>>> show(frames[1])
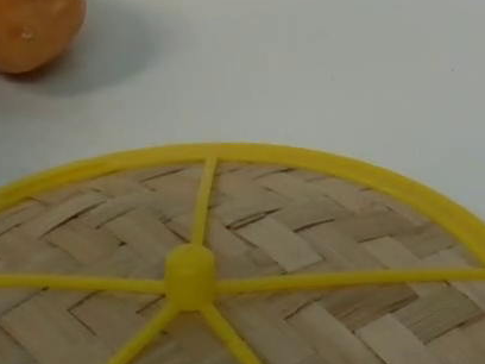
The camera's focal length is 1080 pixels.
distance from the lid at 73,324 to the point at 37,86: 17.4cm
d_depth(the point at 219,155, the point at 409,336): 8.8cm
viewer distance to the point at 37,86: 46.7cm
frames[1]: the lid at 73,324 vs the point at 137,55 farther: the point at 137,55
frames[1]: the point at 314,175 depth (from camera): 38.6cm
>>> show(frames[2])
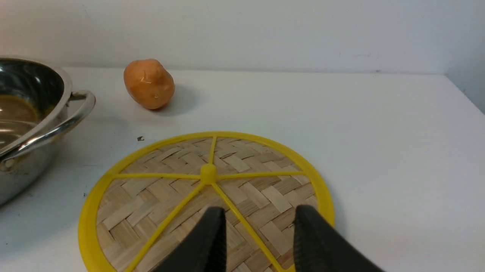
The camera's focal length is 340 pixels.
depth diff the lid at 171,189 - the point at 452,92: -19.6cm
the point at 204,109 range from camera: 46.9cm
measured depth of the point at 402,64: 55.5cm
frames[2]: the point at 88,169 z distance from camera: 36.4cm
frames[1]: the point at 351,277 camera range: 33.1cm
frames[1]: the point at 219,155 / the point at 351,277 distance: 8.9cm
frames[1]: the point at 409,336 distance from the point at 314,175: 9.2cm
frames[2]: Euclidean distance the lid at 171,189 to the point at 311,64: 35.0cm
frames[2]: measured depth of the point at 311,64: 56.4cm
